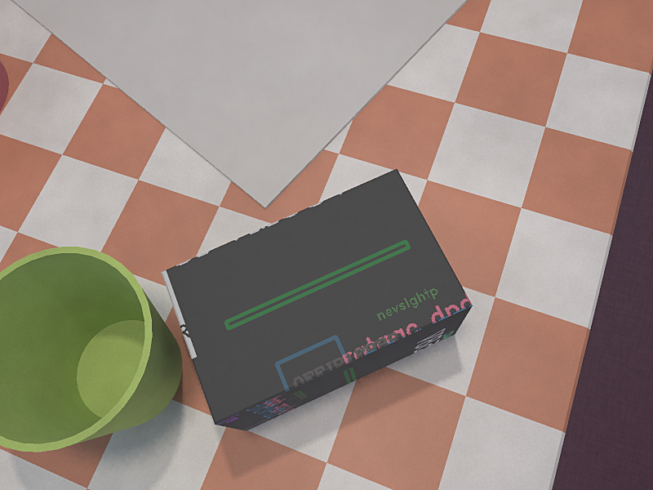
(1) What's the camera's distance to the box at (314, 302)? Report lengths in centimetres.
Solution: I'd estimate 25.5 cm.
(2) Tell me the distance between the camera and the surface at (268, 292). Report lengths in centimetres.
Solution: Approximately 25.8 cm.
(3) The cup at (79, 350) is how far from the camera? Report lengths in centimetres.
Solution: 31.5 cm, roughly.
(4) farther from camera: the surface at (113, 273) or the surface at (63, 373)?
Solution: the surface at (63, 373)
(5) Could you estimate how far the surface at (344, 199) is from the camera? Report lengths in centimetres.
Solution: Estimated at 27.0 cm.
